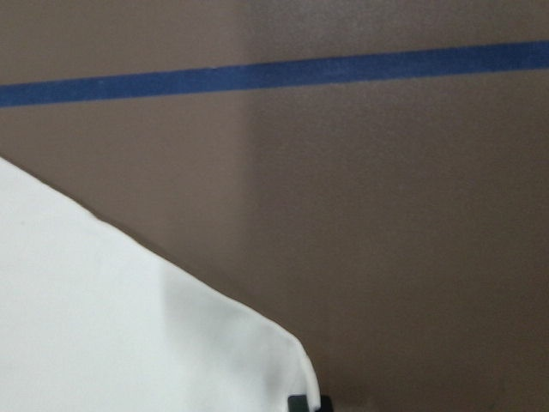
- Measure the straight-line distance from the spot at column 142, row 72 to the spot at column 409, row 269. Give it in cm.
= 13.7
- Depth reading at the spot at column 142, row 72, in cm?
= 17.0
- Judging from the image, how far is the spot at column 247, row 292 from the spot at column 325, row 200, in cm?
= 4.9
- Report the point-to-point distance between the spot at column 128, row 60 and the spot at column 499, row 343. Give it in cm.
= 18.8
